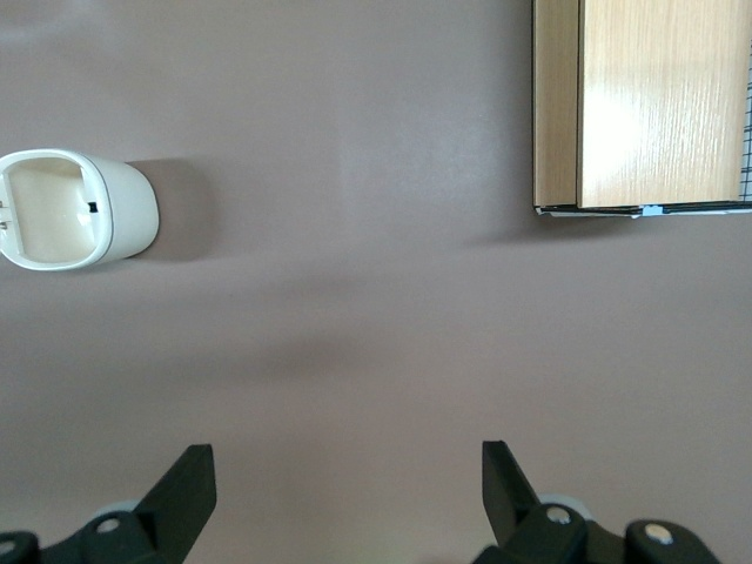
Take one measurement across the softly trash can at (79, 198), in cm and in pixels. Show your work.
Real size ≈ 12.2 cm
Edge pixels: (79, 153), (79, 267)
Size in the image = 267 − 153 = 114 px
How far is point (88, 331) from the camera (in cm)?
64.7
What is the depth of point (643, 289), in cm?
62.2
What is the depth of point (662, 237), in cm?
60.9
